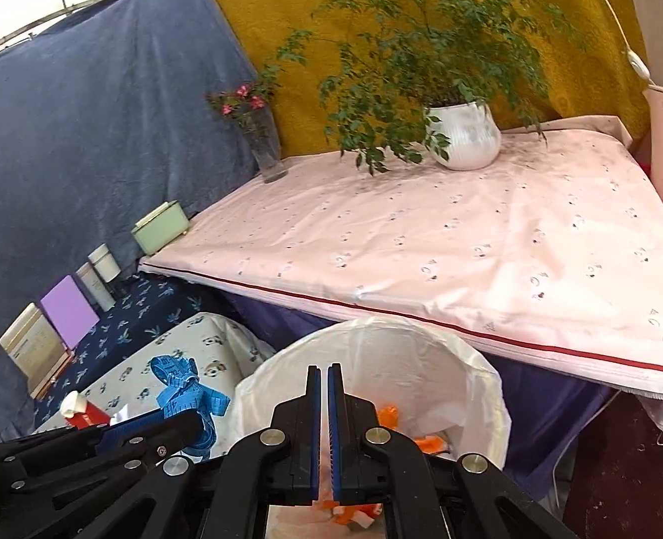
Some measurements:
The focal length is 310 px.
Q1. Find the distance between pixel column 328, row 282 and pixel column 479, row 275. Report lengths in cm.
A1. 17.9

Q2. Find the distance between pixel column 357, row 452 and pixel column 258, row 117. Report lengths in cm.
A2. 117.2

Q3. Find the distance between pixel column 202, row 340 and pixel column 113, row 151. Report lengths in cm.
A3. 88.6

Q4. Let me know the depth of pixel column 328, row 282. Report lengths in cm.
A4. 38.2

Q5. What's the z-distance of pixel column 479, row 275 from the camera, in cm?
A5. 30.0

Q6. When you look at this photo, can you tell me which of the two, pixel column 274, row 254 or pixel column 258, row 117, is positioned farther away from the camera that took it?
A6. pixel column 258, row 117

